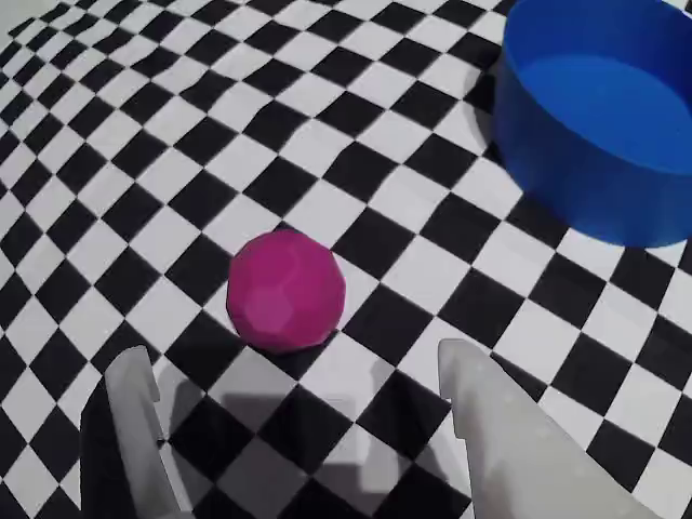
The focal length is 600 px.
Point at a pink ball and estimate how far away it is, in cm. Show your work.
Location: (287, 285)
Opposite edges: (285, 230), (285, 351)
Size in pixels = 351 − 230 = 121 px
Actual size ≈ 3.3 cm
Depth = focal length × actual size ÷ size in pixels = 600 × 3.3 ÷ 121 = 16.4 cm
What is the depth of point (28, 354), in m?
0.17
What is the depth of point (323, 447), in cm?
15.9
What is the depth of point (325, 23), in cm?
24.8
